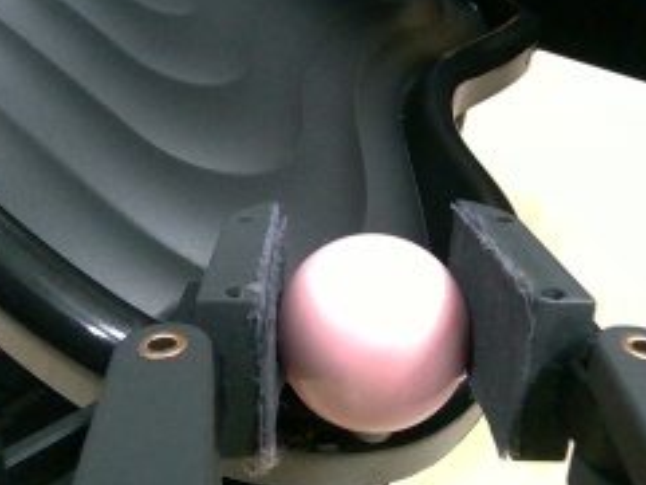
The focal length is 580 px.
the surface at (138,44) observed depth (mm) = 166
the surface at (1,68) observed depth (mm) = 140
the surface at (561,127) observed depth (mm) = 397
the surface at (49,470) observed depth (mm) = 63
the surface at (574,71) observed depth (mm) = 461
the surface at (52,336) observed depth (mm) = 87
